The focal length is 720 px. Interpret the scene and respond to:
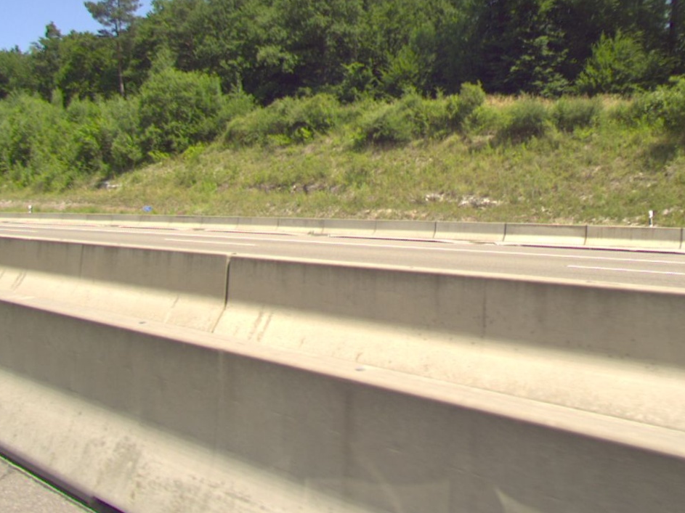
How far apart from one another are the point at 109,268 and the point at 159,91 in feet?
195

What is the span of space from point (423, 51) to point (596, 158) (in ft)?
104

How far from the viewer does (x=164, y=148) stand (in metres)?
66.0

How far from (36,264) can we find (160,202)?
47655 millimetres

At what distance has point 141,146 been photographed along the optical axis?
66.4 meters

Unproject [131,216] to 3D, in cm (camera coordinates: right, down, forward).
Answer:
(-1594, -305, 5619)

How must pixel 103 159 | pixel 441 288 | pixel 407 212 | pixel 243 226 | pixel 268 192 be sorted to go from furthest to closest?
pixel 103 159 > pixel 268 192 > pixel 243 226 > pixel 407 212 > pixel 441 288

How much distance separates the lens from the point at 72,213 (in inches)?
2475

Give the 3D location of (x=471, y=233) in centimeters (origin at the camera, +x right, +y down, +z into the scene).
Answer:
(549, -96, 3040)

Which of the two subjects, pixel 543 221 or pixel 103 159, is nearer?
pixel 543 221

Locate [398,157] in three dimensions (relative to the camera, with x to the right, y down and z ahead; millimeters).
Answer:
(3516, -6060, 44938)

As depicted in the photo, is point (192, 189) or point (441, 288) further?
point (192, 189)

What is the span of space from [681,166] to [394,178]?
16456 mm

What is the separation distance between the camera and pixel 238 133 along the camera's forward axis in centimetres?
5956

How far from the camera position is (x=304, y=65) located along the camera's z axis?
232ft

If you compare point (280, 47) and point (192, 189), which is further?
point (280, 47)

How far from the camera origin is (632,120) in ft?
114

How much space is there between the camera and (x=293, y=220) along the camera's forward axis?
143 ft

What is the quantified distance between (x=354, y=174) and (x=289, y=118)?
43.1ft

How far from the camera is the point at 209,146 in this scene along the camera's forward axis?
63585 millimetres

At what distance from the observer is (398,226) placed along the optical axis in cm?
3312

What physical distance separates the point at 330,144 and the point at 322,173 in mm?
5287

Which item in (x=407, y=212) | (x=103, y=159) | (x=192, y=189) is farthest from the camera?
(x=103, y=159)
